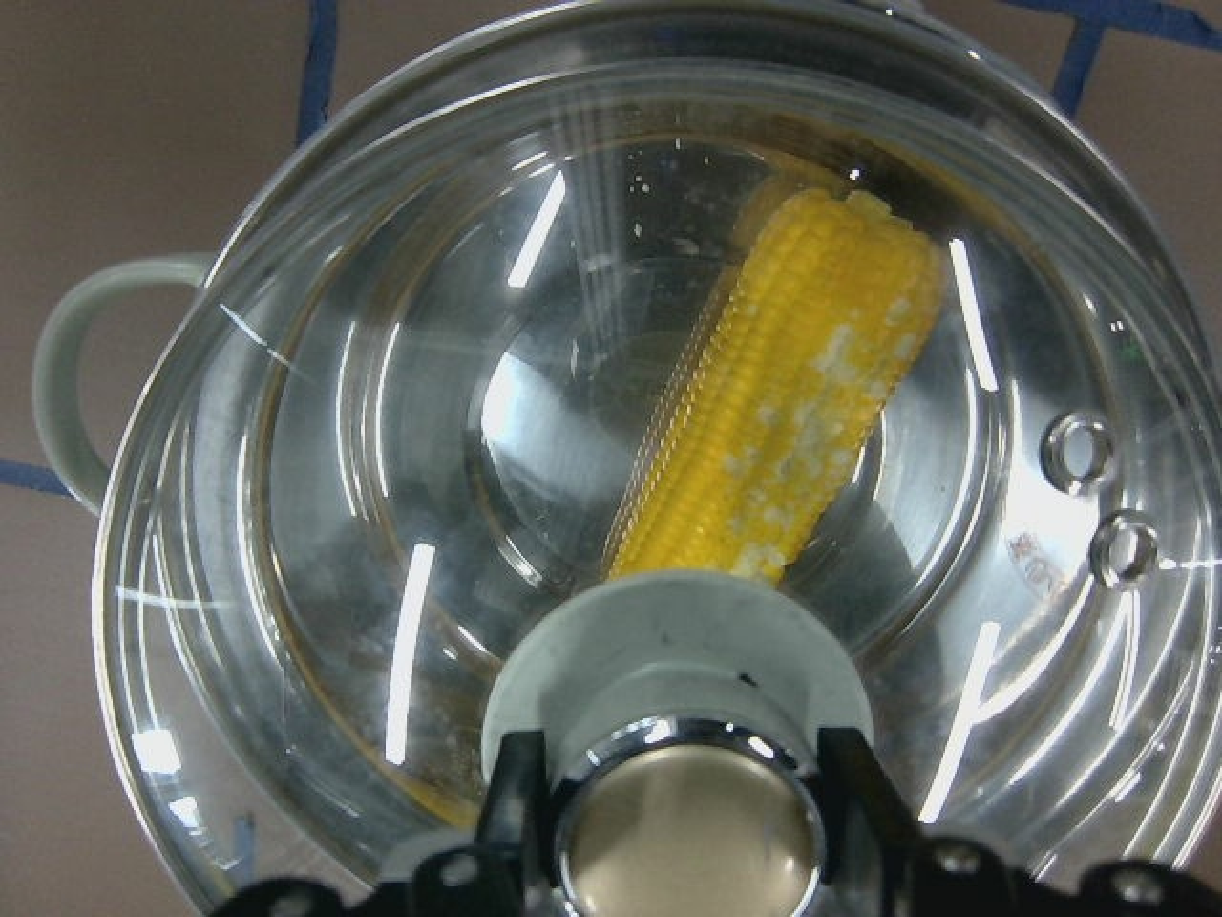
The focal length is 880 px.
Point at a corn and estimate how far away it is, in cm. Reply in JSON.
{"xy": [802, 440], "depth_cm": 22.8}
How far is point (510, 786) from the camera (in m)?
0.133
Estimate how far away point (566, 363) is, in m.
0.247
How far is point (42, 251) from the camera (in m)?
0.314
